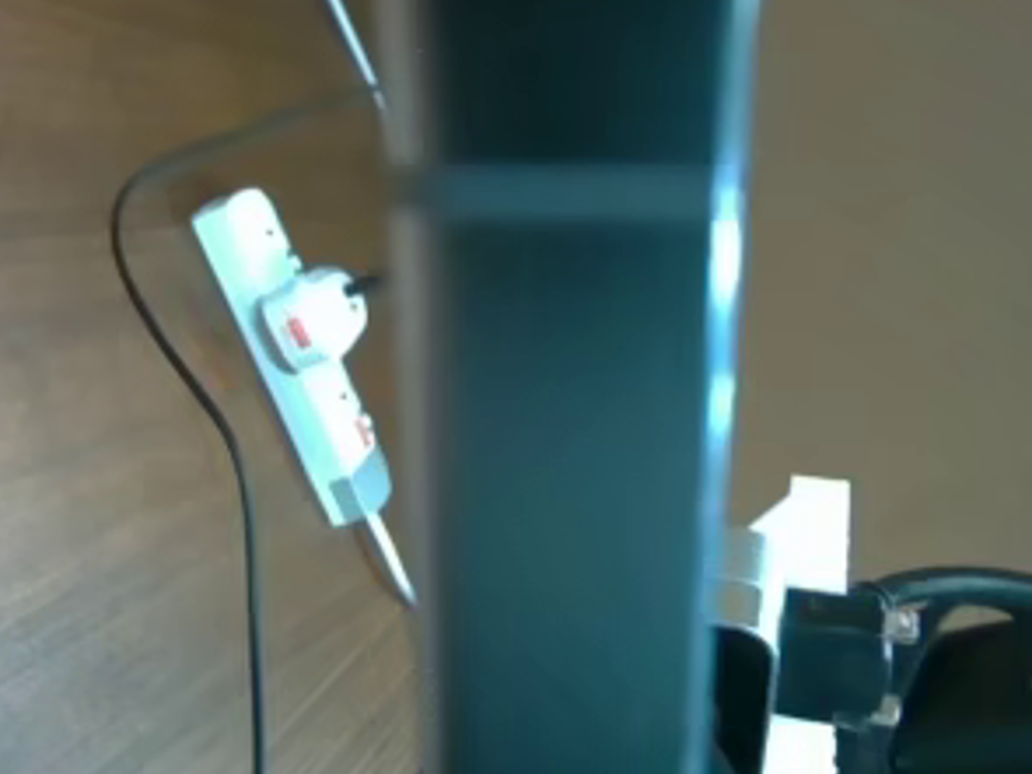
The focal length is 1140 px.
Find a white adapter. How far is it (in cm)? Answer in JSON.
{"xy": [299, 313], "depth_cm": 63.2}
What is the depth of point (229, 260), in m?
0.637
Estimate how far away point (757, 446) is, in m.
1.006
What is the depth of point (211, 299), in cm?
62.5
